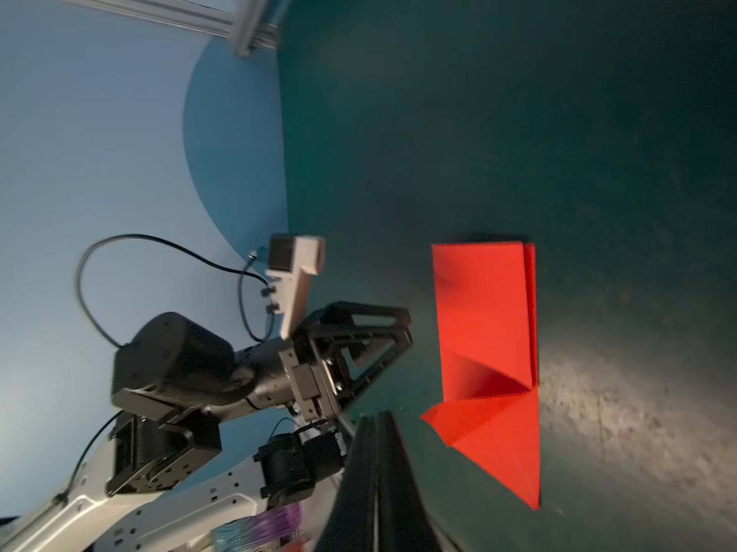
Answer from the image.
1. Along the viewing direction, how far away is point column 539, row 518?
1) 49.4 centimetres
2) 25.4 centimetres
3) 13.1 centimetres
2)
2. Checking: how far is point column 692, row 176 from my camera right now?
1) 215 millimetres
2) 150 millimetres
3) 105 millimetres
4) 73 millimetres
2)
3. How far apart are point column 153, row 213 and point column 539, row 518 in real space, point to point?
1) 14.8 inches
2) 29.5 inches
2)
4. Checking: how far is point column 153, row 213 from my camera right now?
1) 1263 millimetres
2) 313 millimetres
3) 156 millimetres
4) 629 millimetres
4)
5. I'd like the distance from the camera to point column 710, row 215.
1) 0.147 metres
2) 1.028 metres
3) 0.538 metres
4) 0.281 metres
1)
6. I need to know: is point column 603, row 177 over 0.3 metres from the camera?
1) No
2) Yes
1)
